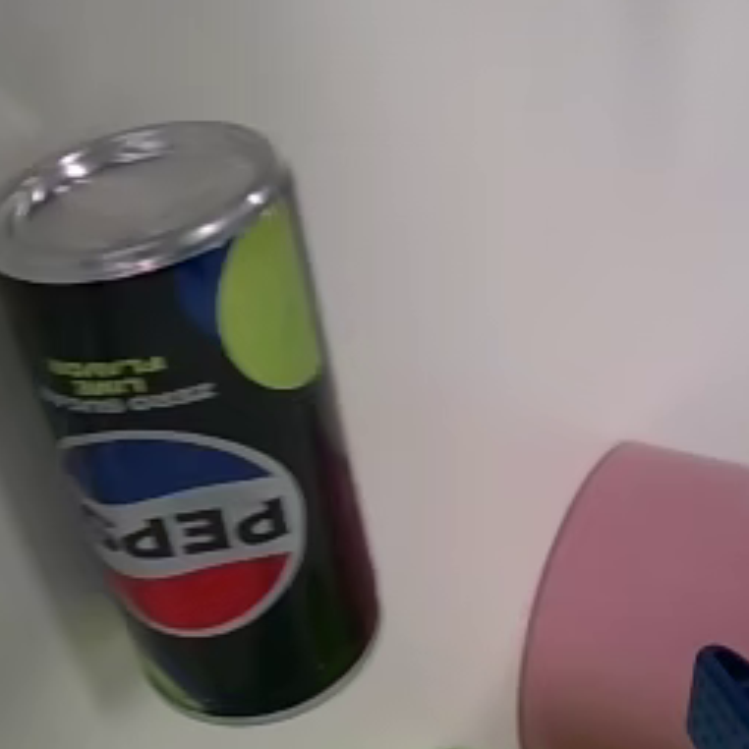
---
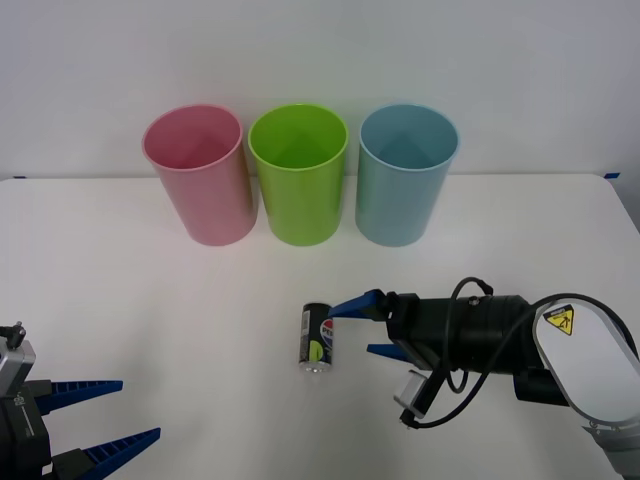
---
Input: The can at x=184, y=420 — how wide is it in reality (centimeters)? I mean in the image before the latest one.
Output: 4.8 centimeters
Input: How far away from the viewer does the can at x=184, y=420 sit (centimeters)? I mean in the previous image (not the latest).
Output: 18.4 centimeters
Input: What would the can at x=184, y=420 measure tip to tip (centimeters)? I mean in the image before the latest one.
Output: 11.5 centimeters
